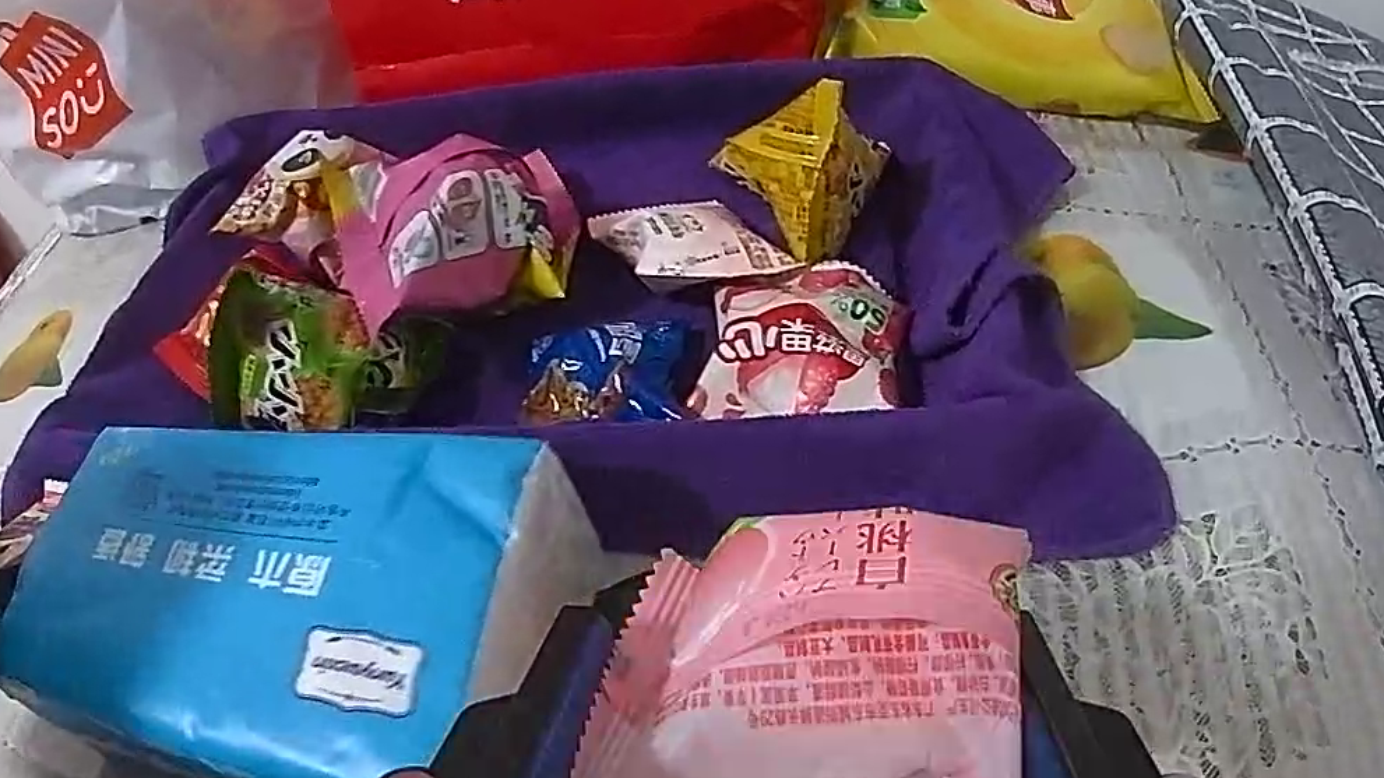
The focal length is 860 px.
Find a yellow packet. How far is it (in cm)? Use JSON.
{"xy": [805, 157], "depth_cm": 26.7}
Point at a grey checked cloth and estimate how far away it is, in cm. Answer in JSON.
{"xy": [1379, 157], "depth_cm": 31.1}
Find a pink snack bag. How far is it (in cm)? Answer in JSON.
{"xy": [835, 668], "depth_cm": 9.9}
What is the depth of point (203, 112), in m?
0.339
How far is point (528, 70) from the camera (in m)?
0.356
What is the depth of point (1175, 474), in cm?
23.2
